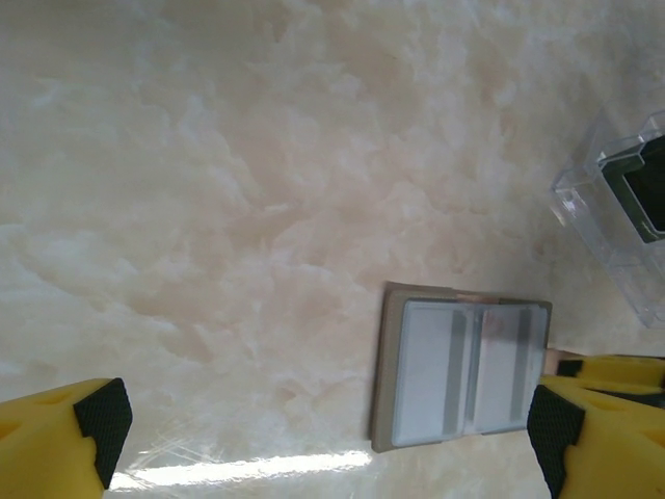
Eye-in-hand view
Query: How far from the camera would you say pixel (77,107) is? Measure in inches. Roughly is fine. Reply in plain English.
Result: The distance from the camera to pixel (77,107) comes out to 7 inches.
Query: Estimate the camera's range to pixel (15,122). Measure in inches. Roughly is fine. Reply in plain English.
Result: The camera is separated from pixel (15,122) by 7 inches.
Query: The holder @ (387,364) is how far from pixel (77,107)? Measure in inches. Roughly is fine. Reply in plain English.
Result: From pixel (77,107) to the holder @ (387,364) it is 9 inches.
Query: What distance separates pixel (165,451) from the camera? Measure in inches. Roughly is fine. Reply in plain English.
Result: Seen from the camera, pixel (165,451) lies at a depth of 8 inches.
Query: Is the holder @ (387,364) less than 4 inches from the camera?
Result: no
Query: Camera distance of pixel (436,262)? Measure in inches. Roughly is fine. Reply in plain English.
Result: The estimated depth of pixel (436,262) from the camera is 11 inches.
